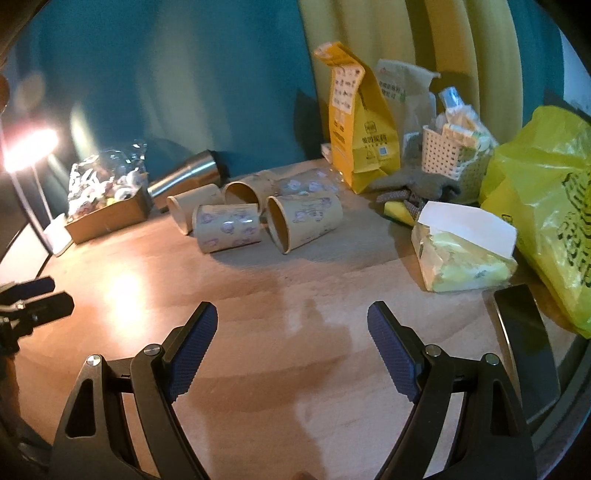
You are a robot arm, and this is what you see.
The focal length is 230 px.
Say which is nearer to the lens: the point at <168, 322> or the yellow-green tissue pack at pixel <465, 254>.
the yellow-green tissue pack at pixel <465, 254>

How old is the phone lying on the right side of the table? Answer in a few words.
Can't tell from the photo.

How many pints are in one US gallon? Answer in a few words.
Eight US pints.

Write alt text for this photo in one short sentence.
A robot gripper reaches over a wooden table with tipped paper cups, bags and a phone.

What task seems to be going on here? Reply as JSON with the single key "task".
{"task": "possibly picking up or tidying items on a table"}

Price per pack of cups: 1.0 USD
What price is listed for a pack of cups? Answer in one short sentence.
A pack of cups is listed at 1.0 USD.

